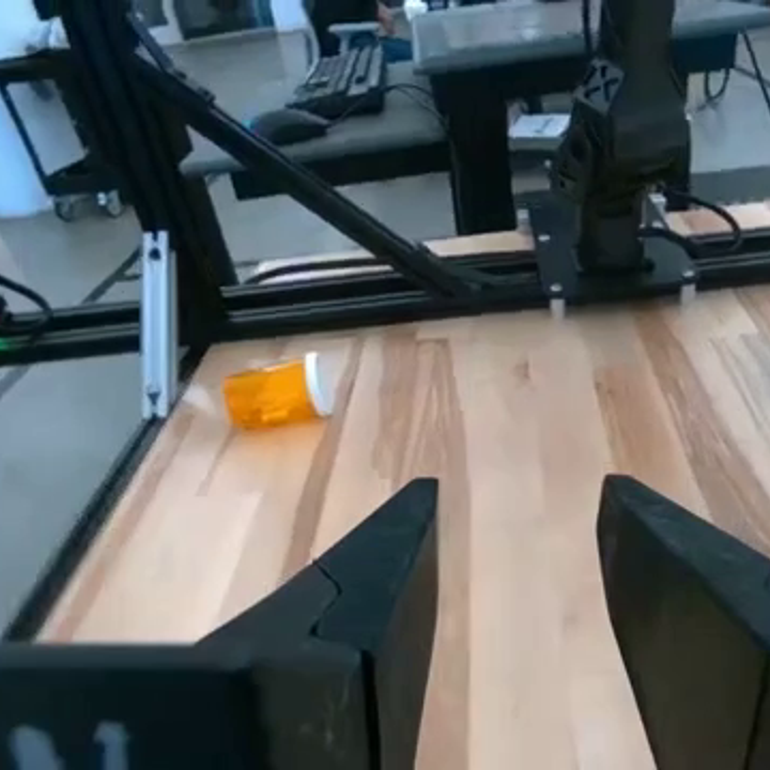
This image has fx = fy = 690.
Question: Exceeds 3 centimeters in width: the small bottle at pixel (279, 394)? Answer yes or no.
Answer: yes

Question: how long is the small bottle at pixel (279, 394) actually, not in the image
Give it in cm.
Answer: 7.4 centimeters

